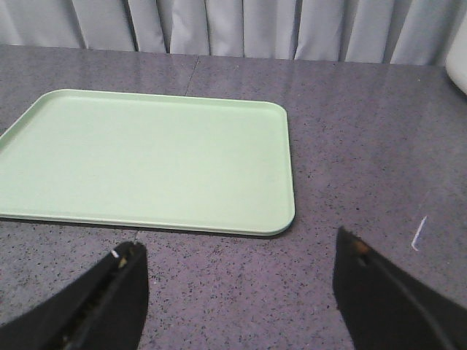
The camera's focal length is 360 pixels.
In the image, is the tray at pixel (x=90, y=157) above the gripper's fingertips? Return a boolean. True.
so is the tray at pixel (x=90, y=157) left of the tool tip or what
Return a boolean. true
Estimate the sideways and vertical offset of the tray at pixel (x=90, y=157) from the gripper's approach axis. 18.4cm left; 7.8cm down.
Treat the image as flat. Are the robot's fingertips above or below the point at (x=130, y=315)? Above.
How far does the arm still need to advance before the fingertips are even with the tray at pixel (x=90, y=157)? Approximately 33.2cm.
